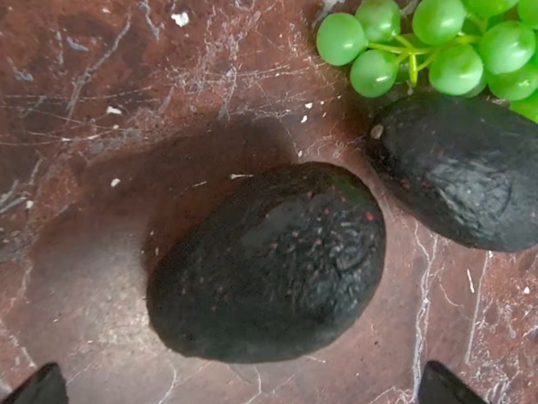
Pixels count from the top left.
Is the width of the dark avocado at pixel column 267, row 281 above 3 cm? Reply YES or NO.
YES
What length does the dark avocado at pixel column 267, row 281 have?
close to 8.1 cm
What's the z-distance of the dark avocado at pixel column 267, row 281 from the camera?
Roughly 11.1 cm from the viewpoint.
